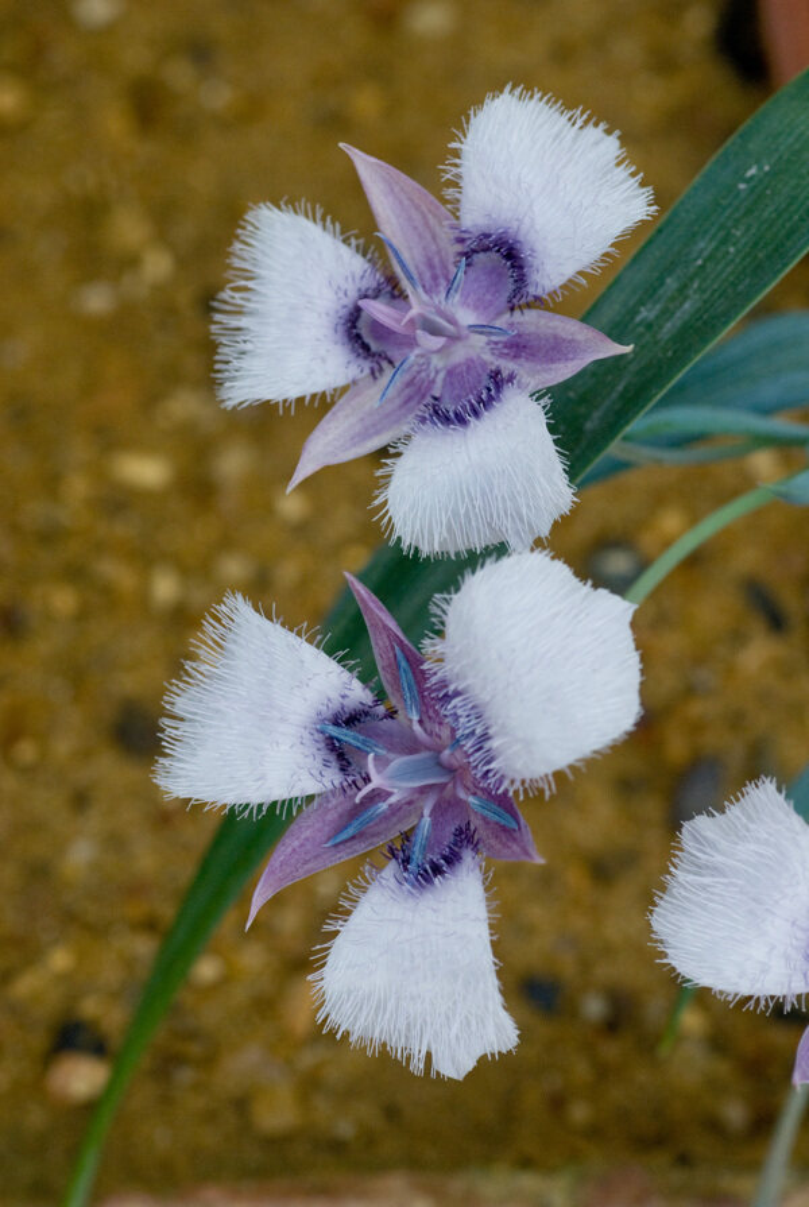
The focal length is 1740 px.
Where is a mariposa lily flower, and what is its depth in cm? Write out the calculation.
Location: (407, 778)
Endpoints: (331, 1025), (488, 564)
Size in the image = sqrt((488 - 331)^2 + (1025 - 564)^2) = 487 px
True size ≈ 3.6 cm
Distance from the camera = focal length * true size / size in the image = 1740 * 3.6 / 487 = 12.9 cm
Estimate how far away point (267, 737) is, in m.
0.13
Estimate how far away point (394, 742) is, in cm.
13.6
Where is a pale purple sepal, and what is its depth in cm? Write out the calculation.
Location: (318, 834)
Endpoints: (252, 896), (417, 792)
Size in the image = sqrt((417 - 252)^2 + (896 - 792)^2) = 195 px
True size ≈ 1.5 cm
Distance from the camera = focal length * true size / size in the image = 1740 * 1.5 / 195 = 13.4 cm
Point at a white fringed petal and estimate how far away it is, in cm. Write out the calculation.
Location: (534, 666)
Endpoints: (518, 553), (553, 772)
Size in the image = sqrt((553 - 518)^2 + (772 - 553)^2) = 222 px
True size ≈ 1.5 cm
Distance from the camera = focal length * true size / size in the image = 1740 * 1.5 / 222 = 11.8 cm
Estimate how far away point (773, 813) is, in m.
0.12
